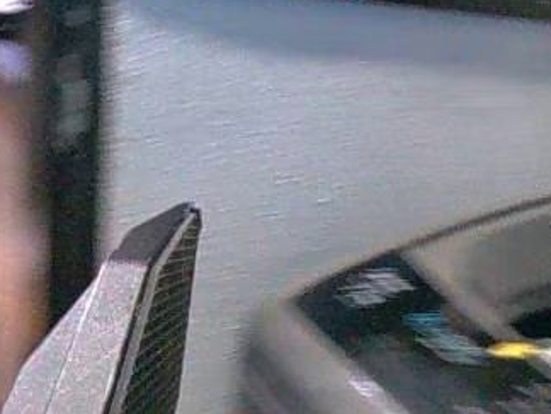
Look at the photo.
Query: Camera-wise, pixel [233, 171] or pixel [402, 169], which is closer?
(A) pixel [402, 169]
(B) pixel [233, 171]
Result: B
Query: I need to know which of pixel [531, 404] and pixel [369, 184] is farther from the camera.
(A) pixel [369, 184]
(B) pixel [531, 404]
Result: A
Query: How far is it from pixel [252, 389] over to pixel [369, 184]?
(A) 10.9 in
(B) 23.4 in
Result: A
